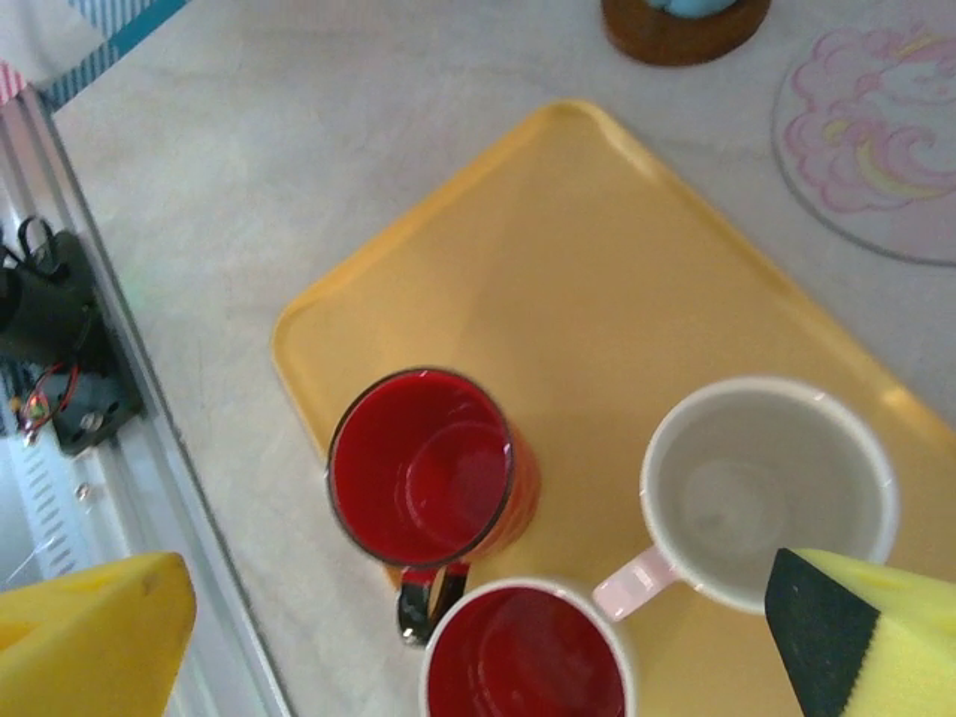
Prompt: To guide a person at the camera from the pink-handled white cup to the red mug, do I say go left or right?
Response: left

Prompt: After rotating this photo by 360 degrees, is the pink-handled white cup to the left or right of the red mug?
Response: right

